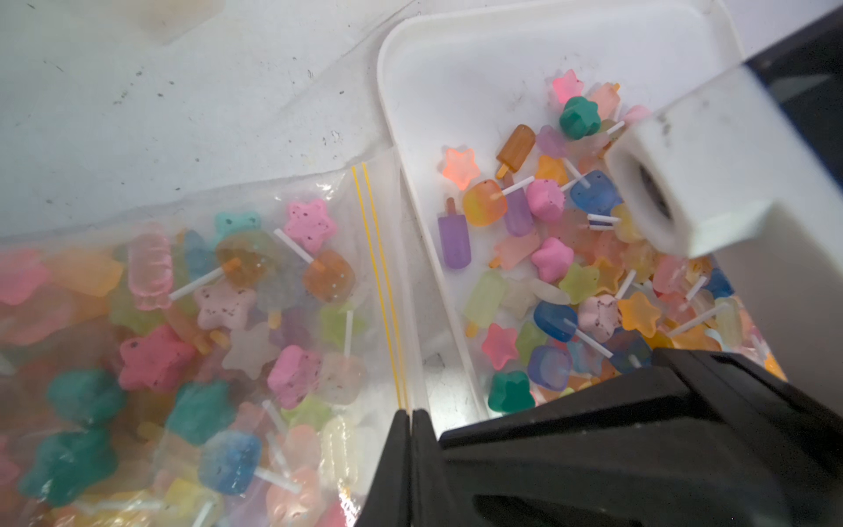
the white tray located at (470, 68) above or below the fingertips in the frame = above
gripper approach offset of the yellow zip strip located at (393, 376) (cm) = 4.5
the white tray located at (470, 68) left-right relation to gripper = right
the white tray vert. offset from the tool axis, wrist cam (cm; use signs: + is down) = -10.3
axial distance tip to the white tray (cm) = 13.9
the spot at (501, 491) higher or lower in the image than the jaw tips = lower
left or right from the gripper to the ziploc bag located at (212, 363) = left
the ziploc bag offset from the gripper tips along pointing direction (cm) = 2.5
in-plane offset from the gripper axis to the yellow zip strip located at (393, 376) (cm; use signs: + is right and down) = (-1.1, 2.7)
